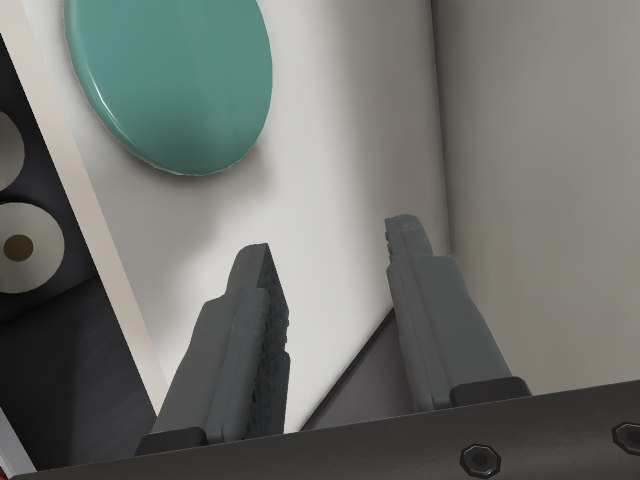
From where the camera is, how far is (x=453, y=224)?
18.22 inches

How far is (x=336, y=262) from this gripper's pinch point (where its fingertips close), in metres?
0.140

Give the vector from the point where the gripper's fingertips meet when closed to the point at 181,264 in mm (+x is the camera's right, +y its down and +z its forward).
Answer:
(-62, 1, 39)

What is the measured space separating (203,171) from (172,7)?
0.199ft

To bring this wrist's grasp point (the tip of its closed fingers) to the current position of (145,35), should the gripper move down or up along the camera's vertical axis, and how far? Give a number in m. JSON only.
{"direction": "up", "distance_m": 0.080}

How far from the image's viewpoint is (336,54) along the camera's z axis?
0.277m

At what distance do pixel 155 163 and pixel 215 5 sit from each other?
7.0 cm

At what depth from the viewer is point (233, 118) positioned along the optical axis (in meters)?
0.200

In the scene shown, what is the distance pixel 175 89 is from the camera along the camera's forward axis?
174 mm

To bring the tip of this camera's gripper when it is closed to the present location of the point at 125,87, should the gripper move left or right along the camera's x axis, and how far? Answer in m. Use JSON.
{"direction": "left", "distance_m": 0.070}

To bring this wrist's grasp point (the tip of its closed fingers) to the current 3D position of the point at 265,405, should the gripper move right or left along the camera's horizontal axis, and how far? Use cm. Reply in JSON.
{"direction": "left", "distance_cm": 1.8}

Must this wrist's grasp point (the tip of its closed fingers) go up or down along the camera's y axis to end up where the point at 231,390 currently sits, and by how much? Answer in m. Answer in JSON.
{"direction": "down", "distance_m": 0.021}

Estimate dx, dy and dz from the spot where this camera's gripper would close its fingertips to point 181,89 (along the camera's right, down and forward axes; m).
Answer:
(-0.057, -0.066, 0.023)

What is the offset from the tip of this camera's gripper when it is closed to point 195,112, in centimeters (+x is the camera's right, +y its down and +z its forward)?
(-5.4, -5.9, 3.0)

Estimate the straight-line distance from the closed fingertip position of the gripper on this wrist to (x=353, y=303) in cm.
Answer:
16.7

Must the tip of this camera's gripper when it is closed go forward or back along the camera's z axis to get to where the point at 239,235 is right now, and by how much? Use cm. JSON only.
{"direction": "forward", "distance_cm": 6.6}

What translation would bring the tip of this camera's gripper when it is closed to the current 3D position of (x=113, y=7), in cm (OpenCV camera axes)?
(-7.2, -8.5, -0.1)

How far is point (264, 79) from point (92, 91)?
0.277 ft

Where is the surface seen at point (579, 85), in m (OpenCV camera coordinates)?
(0.199, -0.118, 0.357)

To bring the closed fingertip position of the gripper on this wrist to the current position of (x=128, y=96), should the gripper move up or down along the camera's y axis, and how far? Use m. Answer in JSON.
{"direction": "up", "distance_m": 0.058}
